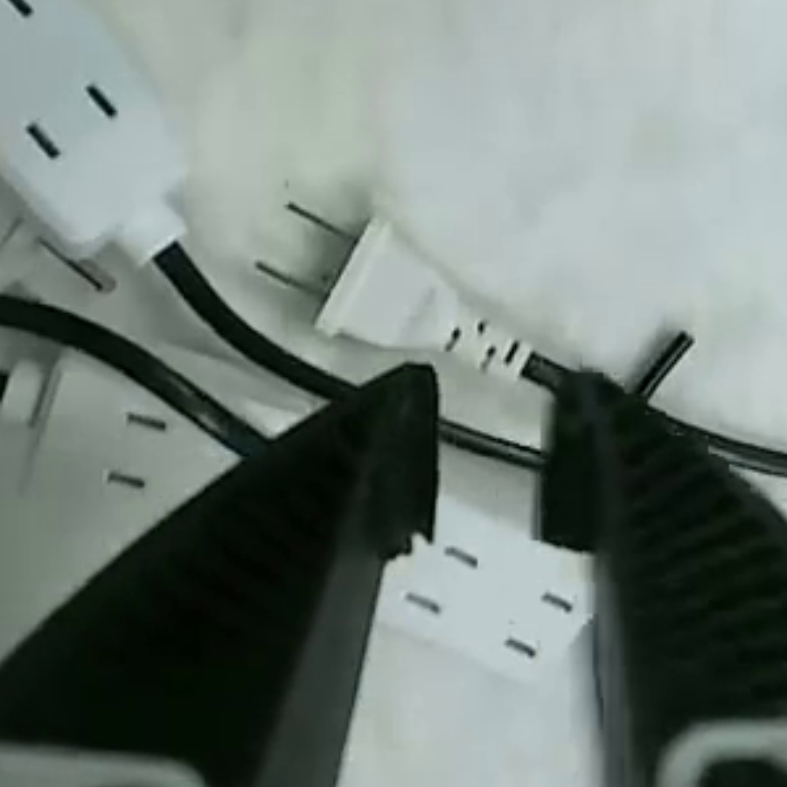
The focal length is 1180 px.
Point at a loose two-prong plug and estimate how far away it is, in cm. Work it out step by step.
Position in the image: (373, 289)
Endpoints: (360, 341), (429, 262)
Size in pixels = √((429 − 360)² + (341 − 262)²) = 105 px
Real size ≈ 2.0 cm
Distance = focal length × real size / size in pixels = 1180 × 2.0 / 105 = 22.5 cm
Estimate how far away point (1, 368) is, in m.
0.235
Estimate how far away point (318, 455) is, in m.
0.116
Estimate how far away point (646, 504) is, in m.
0.109
